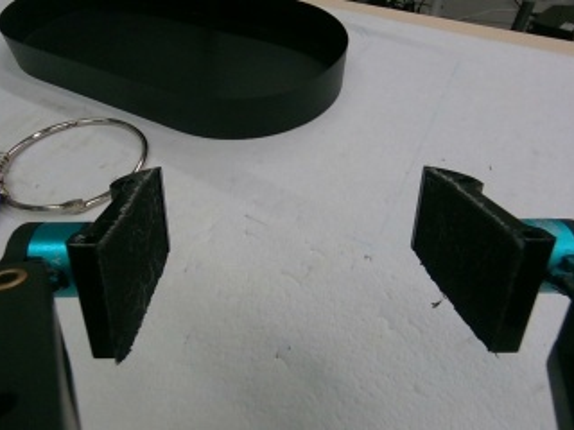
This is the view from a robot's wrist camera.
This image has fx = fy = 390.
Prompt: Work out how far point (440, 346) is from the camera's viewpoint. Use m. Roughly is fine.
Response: About 0.16 metres

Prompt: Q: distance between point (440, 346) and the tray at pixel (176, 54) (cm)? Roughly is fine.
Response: About 29 centimetres

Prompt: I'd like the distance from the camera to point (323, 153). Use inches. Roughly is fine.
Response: About 9 inches

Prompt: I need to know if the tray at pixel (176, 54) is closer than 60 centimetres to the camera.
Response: Yes

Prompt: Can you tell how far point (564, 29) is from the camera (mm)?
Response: About 1680 millimetres

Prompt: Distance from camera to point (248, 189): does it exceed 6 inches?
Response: Yes

